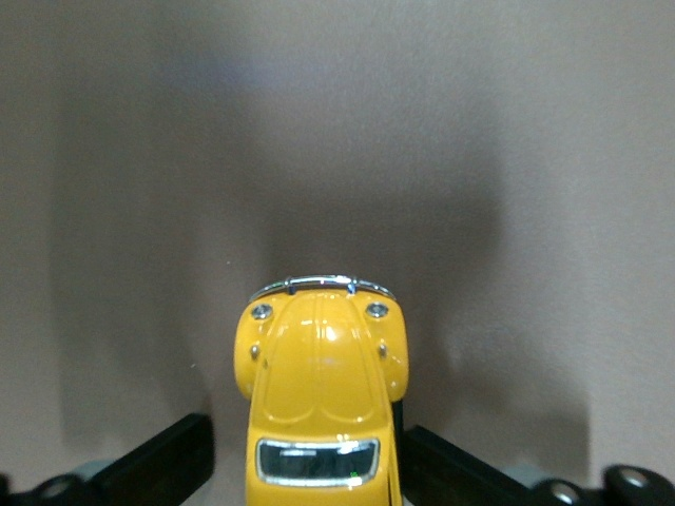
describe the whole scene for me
A yellow toy car with a rounded hood and a chrome front bumper sits at the bottom center, with its rear cut off by the frame. Black gripper fingers come in from the lower left and lower right. The background is a plain grey surface with soft shadows on it.
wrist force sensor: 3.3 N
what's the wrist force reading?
The wrist force sensor reads 3.3 N.
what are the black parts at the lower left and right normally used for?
They're gripper fingers, used for grasping and holding objects.
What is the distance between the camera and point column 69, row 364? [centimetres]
around 13.4 cm
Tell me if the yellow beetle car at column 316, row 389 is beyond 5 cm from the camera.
yes
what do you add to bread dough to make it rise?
Yeast
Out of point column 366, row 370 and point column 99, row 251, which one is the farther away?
point column 99, row 251
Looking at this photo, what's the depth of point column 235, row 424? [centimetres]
around 13.0 cm
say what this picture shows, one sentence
A yellow toy car between two black gripper fingers, in front of a plain grey surface.
